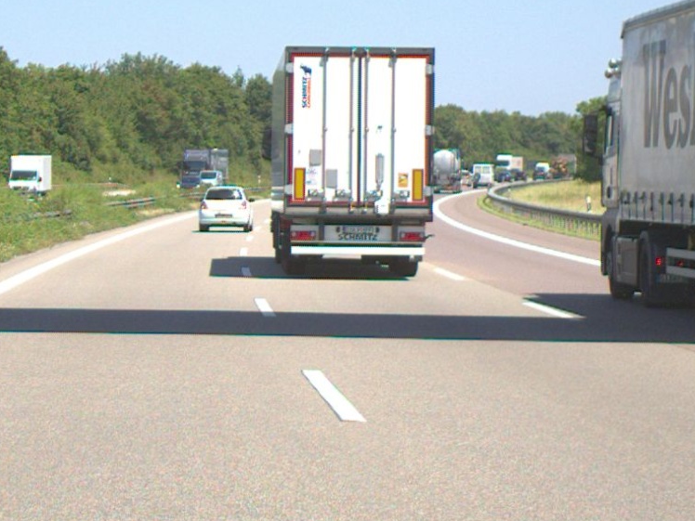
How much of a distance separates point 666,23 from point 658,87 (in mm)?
1168

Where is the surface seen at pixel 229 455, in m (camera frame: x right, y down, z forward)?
(-0.67, 1.10, 18.08)

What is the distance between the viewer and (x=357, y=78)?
54339 mm

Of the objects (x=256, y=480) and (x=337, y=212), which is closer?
(x=256, y=480)

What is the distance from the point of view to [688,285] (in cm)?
4287

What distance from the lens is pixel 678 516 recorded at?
1525 centimetres

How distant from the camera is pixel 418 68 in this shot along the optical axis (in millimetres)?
54385

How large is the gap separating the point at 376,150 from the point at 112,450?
3608 cm

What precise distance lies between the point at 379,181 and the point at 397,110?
1.24m

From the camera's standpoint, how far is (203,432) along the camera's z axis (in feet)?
64.7

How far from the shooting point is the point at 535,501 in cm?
1577

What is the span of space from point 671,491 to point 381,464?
1942 millimetres

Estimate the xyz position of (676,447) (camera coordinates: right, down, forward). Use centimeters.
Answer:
(198, 112, 1939)

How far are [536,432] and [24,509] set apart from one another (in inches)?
232

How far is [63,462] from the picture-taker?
1757 cm

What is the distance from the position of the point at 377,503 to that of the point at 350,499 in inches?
10.1

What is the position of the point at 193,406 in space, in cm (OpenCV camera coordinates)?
(-107, 100, 2211)

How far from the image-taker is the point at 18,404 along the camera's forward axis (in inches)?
873

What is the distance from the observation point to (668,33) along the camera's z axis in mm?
44831
